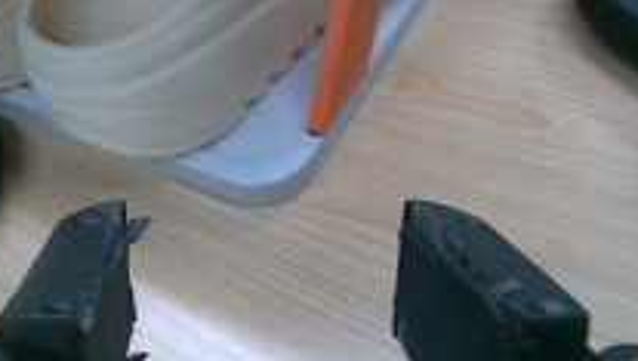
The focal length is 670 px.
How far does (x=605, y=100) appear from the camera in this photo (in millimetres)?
261

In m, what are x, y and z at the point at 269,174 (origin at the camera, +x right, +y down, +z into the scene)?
(-0.018, -0.002, 0.240)

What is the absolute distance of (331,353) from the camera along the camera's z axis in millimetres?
210

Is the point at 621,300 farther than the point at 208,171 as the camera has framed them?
No

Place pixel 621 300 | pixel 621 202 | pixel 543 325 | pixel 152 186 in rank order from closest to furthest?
pixel 543 325
pixel 621 300
pixel 621 202
pixel 152 186

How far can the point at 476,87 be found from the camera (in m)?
0.272

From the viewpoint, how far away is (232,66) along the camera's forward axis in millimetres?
239

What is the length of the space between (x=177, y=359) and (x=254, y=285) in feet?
0.118

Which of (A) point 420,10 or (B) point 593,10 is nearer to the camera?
(B) point 593,10

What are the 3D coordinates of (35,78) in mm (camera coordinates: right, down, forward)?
(-101, -37, 229)

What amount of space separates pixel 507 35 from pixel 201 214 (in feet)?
0.469

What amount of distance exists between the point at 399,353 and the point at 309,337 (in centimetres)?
2.8

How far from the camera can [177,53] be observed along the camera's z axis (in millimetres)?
221

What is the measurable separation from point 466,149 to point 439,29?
66 mm

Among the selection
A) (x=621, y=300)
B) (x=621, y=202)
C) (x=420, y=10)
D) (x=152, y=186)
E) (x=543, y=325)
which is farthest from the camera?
(x=420, y=10)

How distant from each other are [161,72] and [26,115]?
0.101 metres

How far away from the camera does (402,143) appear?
25.8 cm

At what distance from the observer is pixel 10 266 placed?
9.52 inches

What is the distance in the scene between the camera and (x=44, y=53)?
219mm

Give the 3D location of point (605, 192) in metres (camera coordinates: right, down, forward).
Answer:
(0.092, 0.005, 0.237)

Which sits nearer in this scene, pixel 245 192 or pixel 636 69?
pixel 245 192

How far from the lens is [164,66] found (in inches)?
8.70

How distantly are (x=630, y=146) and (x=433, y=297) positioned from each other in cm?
18.0
